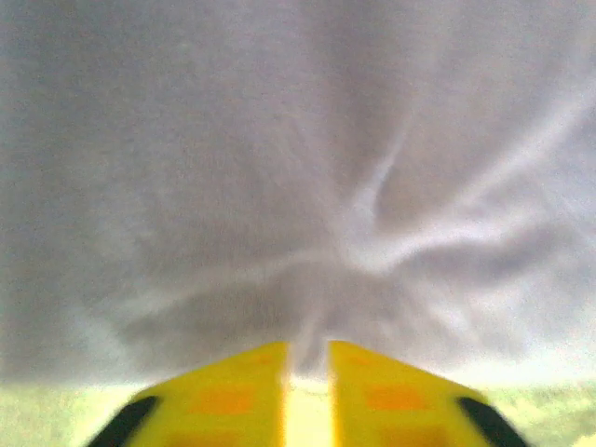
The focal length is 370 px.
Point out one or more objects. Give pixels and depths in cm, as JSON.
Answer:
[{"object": "T-shirt", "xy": [279, 168], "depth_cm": 10.2}]

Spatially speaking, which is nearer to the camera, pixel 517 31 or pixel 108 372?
pixel 517 31

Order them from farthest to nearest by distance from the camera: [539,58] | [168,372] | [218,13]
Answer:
[168,372]
[539,58]
[218,13]

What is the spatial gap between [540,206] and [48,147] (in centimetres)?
14.8

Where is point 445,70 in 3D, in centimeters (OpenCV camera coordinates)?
(3.9, -4.2, 10.0)

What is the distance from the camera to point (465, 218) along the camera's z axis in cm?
11.9

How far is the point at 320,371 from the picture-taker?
0.457 ft

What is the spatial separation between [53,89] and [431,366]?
15.7 cm

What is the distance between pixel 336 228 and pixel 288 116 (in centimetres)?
3.8

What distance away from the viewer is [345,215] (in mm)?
114

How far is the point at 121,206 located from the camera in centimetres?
9.7

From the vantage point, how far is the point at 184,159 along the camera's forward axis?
96mm

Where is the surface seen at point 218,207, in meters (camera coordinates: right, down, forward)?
(-0.024, -0.005, 0.103)

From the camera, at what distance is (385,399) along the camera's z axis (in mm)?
70

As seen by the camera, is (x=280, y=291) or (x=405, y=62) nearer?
(x=405, y=62)

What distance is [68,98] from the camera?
84 millimetres

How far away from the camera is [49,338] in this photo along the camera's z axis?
11.0 cm
